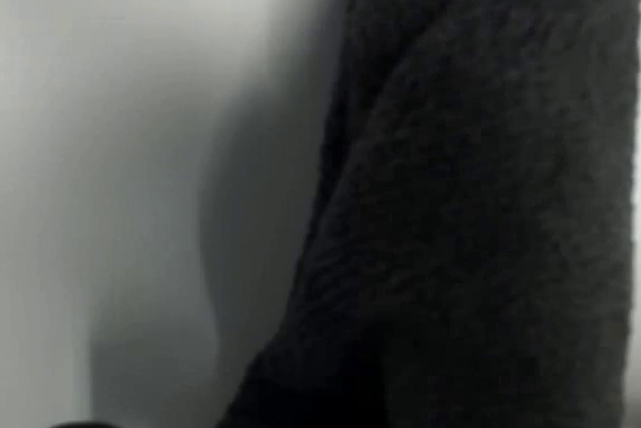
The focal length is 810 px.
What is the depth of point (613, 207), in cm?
12.6
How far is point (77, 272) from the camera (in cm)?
16.1
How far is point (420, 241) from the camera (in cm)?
13.0
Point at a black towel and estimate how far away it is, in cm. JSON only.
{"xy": [428, 404], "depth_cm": 13.1}
